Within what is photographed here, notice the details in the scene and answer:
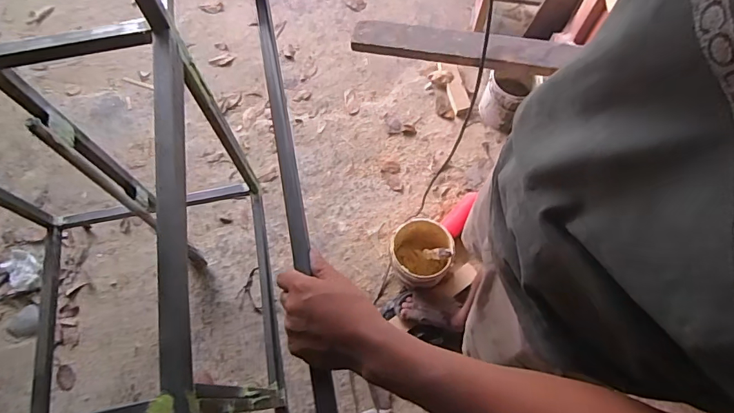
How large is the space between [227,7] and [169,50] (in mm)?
1416

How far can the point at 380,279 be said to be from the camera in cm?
144.2

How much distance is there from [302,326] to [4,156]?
1.820 meters

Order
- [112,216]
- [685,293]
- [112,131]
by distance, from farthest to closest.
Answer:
[112,131]
[112,216]
[685,293]

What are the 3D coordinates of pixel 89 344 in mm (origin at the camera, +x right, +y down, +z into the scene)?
(-882, 438, 1375)

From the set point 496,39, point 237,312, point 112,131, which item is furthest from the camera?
point 112,131

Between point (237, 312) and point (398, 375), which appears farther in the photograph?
point (237, 312)

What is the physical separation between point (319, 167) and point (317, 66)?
479mm

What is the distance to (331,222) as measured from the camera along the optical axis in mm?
1529

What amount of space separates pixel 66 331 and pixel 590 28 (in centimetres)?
187.1

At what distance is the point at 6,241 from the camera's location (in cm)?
149.2

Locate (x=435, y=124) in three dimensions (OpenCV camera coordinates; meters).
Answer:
(0.267, -0.317, 1.680)

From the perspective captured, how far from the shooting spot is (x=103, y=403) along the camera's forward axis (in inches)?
50.86

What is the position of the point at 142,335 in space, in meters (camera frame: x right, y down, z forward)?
(-0.717, 0.411, 1.384)

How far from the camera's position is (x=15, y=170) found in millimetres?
1633

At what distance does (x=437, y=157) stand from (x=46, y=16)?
71.97 inches

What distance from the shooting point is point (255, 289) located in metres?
1.436

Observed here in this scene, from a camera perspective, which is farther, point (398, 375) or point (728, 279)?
point (398, 375)

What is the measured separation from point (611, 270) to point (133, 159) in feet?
5.681

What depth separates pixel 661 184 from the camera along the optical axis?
9.84 inches

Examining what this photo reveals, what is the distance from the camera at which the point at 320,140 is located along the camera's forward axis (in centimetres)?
165.5

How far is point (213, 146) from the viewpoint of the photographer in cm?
164.9

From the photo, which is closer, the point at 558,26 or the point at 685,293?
the point at 685,293
